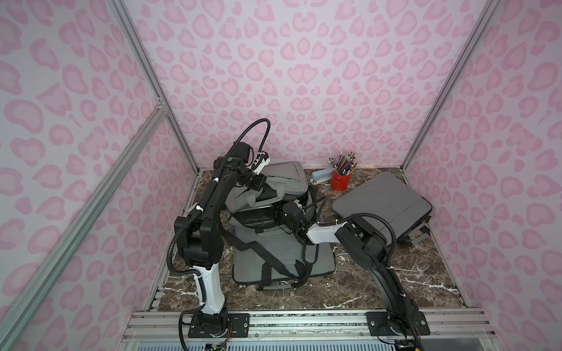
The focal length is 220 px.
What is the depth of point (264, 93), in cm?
95.2
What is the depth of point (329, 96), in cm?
96.6
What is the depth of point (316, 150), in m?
1.185
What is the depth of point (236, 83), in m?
0.918
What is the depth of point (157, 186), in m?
0.944
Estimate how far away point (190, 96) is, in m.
0.953
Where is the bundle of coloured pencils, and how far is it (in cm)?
(346, 164), 104.5 cm
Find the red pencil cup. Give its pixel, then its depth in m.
(338, 182), 1.074 m
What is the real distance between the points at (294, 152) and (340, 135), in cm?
25.4
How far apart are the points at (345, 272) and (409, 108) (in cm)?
78.2
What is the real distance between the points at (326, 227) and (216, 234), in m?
0.337
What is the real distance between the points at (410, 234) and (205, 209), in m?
0.865
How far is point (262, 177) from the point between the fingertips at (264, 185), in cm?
11.0
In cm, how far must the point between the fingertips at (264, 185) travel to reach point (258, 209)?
13.4
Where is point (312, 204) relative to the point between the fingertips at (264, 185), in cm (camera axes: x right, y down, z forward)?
20.5, 8.2, 3.5
